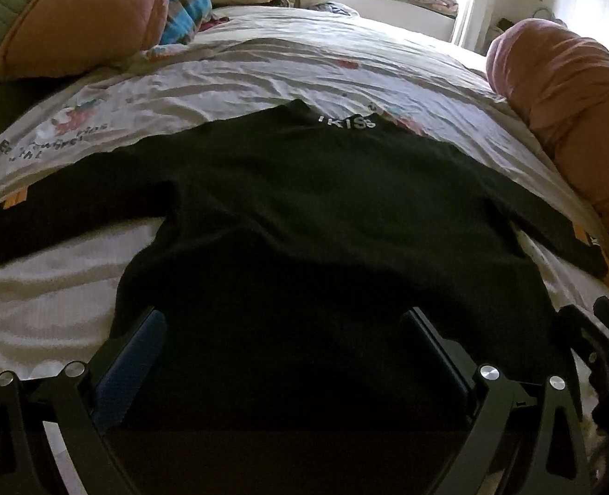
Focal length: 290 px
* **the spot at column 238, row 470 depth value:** 128 mm
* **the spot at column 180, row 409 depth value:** 143 mm
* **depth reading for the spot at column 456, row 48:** 1210 mm
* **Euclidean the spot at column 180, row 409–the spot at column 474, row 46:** 3289 mm
